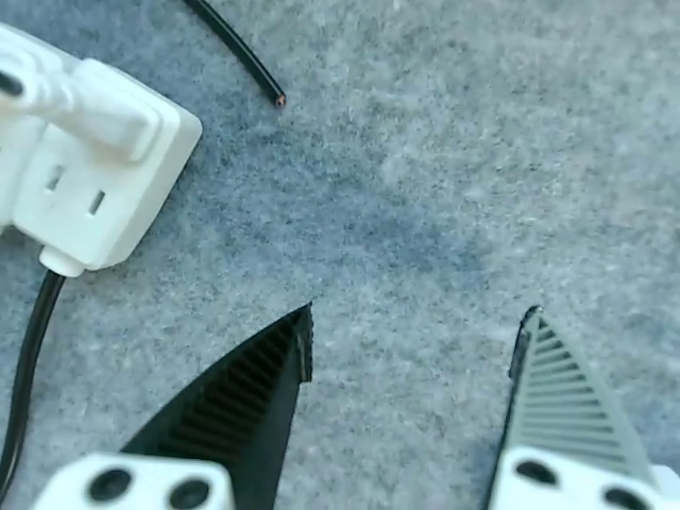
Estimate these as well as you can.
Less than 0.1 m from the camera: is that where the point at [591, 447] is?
yep
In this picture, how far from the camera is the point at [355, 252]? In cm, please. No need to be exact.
17 cm
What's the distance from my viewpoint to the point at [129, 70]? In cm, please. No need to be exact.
18 cm
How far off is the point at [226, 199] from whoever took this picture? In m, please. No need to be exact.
0.17 m
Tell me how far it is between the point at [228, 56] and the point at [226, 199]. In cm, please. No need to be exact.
5 cm
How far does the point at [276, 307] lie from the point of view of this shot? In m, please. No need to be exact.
0.17 m
